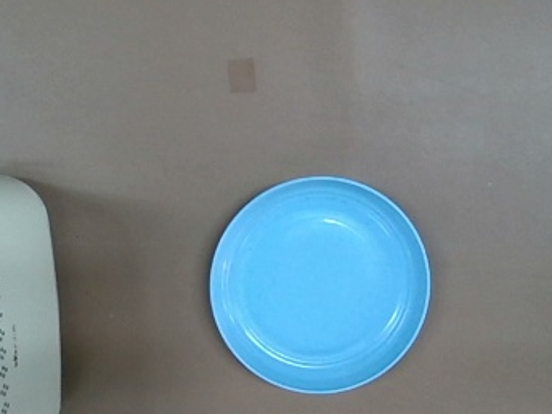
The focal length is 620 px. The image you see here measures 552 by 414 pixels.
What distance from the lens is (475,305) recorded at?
23.11 inches

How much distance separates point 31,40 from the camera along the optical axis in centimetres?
55.3

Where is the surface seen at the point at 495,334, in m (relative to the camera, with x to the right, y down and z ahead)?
(0.210, 0.122, 0.590)

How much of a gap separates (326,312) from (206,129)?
0.657ft

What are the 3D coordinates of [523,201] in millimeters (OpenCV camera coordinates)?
(232, -5, 583)

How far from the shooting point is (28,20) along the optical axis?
0.551m

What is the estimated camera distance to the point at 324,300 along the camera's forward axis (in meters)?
0.573

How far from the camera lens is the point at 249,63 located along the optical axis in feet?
1.847

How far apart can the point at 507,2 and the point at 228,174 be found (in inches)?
11.63

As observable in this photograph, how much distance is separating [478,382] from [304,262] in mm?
209

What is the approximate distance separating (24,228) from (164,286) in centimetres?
13.8

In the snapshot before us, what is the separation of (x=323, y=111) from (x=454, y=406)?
0.309 m

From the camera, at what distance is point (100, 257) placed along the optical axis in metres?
0.568

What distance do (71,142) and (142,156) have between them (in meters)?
0.064

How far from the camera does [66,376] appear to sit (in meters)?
0.573

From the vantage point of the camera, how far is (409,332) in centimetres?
56.6

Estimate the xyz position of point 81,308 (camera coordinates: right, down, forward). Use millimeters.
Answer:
(-181, 95, 570)

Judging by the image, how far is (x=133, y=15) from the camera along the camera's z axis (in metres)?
0.556
